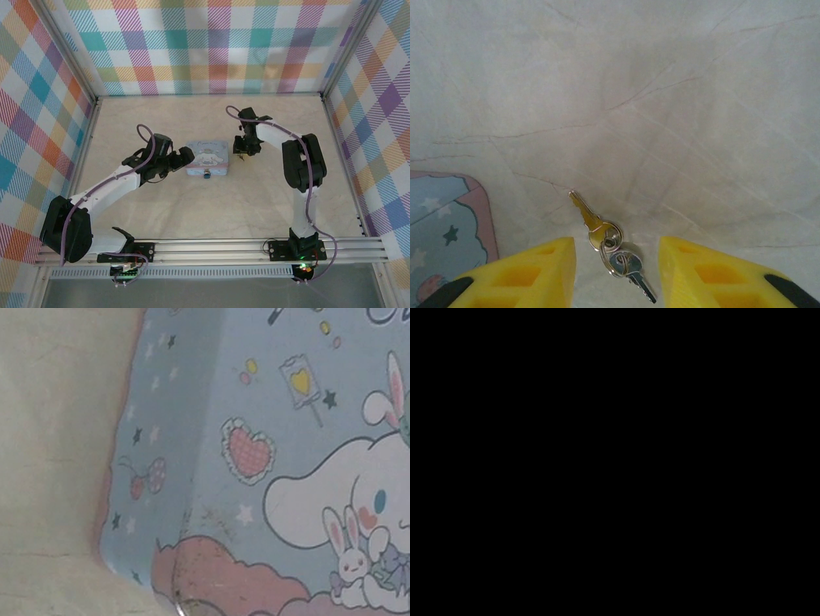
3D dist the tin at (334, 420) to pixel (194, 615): 7.3 cm
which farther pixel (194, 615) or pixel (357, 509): pixel (357, 509)
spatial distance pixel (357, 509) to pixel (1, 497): 12.1 cm
